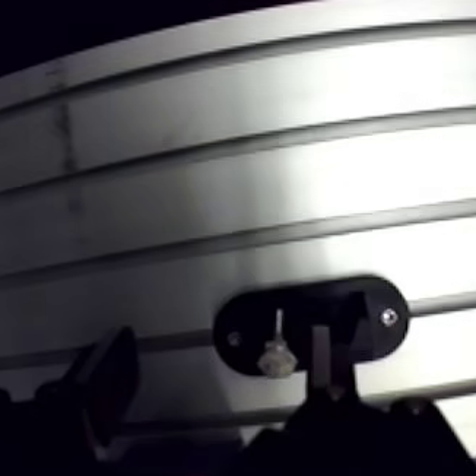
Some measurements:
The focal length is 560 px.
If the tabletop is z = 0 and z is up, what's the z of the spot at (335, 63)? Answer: It's 0.000 meters up.
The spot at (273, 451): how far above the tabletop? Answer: It's 0.192 meters up.
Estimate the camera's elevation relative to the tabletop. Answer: It's 0.294 meters up.
